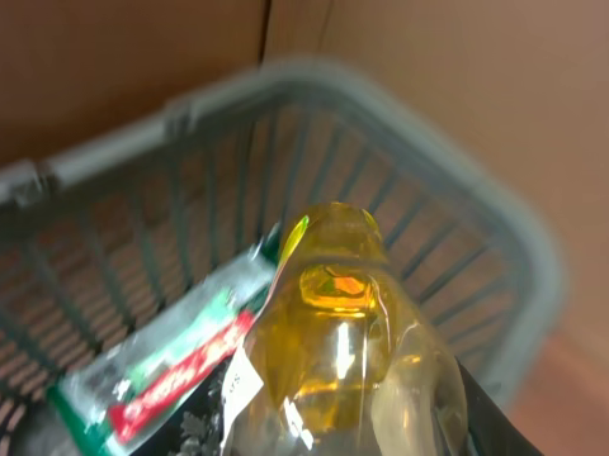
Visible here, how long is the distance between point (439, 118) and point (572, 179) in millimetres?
181

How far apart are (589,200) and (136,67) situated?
504 millimetres

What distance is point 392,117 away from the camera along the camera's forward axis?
35.9 cm

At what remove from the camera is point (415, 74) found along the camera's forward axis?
52.7 cm

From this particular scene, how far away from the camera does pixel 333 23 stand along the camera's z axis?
569mm

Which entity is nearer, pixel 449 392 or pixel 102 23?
pixel 449 392

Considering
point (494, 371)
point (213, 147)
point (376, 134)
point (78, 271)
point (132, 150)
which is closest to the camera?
point (494, 371)

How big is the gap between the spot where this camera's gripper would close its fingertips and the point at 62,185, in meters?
0.228

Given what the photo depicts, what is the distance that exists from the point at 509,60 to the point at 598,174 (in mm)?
164

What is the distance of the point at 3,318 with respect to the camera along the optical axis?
29.2 centimetres

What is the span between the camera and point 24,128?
13.18 inches

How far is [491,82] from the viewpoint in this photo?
0.466 meters

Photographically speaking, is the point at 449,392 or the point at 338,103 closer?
the point at 449,392

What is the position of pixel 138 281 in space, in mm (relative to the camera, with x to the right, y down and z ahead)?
(-149, 49, 385)

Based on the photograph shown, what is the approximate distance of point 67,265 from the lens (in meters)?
0.302

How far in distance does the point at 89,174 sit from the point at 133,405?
232 mm

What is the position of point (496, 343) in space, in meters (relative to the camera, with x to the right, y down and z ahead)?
(0.134, 0.081, 0.276)

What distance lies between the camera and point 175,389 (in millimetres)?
398

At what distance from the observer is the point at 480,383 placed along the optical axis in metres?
0.245

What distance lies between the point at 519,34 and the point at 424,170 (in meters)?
0.205

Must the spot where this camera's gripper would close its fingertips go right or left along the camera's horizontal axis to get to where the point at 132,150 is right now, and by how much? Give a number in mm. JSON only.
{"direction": "left", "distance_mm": 122}

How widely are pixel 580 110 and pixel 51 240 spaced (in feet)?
1.629

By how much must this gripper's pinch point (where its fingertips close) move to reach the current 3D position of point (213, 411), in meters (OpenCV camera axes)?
(-0.023, -0.002, -0.023)

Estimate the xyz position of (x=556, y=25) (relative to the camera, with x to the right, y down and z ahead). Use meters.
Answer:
(0.253, -0.204, 0.390)

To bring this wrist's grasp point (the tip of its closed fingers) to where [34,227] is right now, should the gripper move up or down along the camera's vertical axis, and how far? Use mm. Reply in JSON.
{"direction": "up", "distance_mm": 34}

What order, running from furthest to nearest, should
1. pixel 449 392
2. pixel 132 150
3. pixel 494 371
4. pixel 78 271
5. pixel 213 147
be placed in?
pixel 213 147
pixel 78 271
pixel 132 150
pixel 494 371
pixel 449 392

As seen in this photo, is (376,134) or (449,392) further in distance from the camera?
(376,134)
